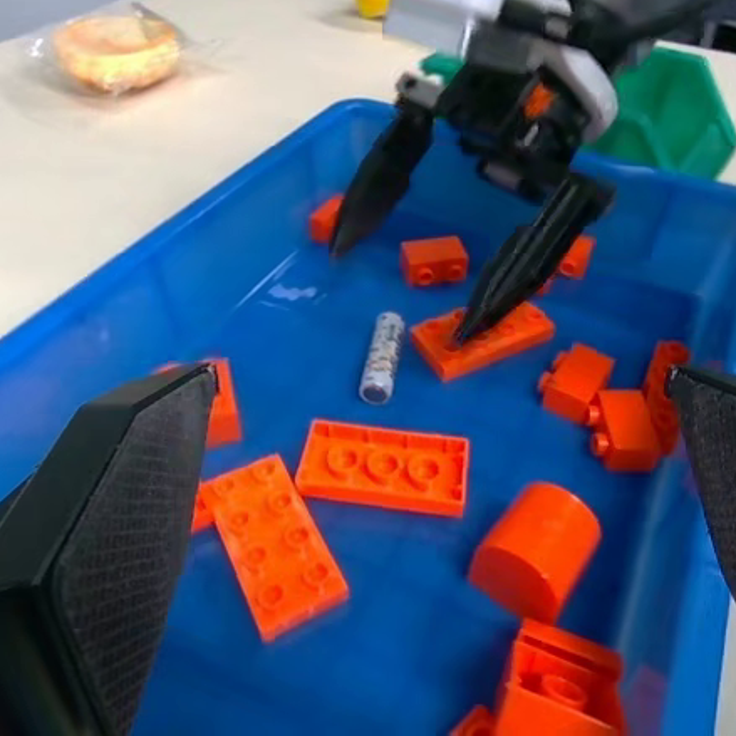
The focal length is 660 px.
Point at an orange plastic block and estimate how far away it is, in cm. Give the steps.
Position in the image: (290, 577)
Endpoints: (233, 563), (318, 528)
Size in the image = sqrt((318 - 233)^2 + (563 - 528)^2) = 92 px
Real size ≈ 3.0 cm
Depth = focal length * real size / size in the image = 660 * 3.0 / 92 = 21.5 cm
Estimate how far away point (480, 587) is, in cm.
21.5
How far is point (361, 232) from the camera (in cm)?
30.7
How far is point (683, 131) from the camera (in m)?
0.426
